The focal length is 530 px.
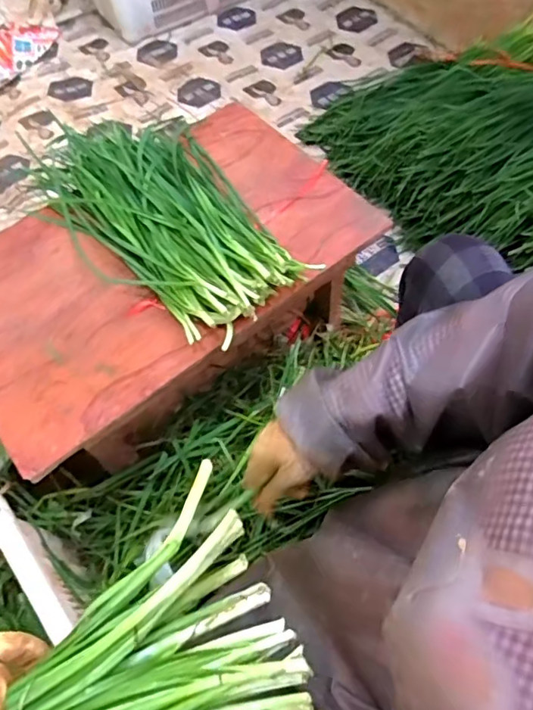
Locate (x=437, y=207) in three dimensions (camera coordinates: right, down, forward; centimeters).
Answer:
(34.4, -29.5, 106.7)

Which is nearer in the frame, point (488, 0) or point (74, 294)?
point (74, 294)

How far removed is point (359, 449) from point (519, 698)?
0.25 m

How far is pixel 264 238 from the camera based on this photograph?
0.72 m

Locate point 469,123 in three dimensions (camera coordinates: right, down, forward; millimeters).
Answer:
(388, -442, 1015)

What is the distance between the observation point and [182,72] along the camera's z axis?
54.84 inches

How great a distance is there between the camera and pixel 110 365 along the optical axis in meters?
0.69

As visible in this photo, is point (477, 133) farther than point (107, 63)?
No

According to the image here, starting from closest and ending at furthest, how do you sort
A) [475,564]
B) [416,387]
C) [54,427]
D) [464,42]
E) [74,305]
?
1. [475,564]
2. [416,387]
3. [54,427]
4. [74,305]
5. [464,42]

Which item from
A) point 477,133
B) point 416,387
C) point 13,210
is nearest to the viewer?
point 416,387

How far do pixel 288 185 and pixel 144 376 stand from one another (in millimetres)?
369

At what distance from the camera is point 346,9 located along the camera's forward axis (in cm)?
147.0

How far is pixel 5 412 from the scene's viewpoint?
0.65 meters

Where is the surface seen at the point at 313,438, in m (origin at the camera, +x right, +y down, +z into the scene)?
(0.042, 0.074, 0.472)

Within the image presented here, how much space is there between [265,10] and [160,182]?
1029mm

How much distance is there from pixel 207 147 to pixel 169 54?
30.01 inches

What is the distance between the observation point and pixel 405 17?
1.41 metres

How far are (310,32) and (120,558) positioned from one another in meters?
1.39

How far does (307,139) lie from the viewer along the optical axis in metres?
1.27

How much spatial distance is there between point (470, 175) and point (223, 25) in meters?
0.90

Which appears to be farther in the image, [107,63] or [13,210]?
[107,63]

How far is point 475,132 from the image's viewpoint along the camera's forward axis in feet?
3.30

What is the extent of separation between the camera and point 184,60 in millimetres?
1399
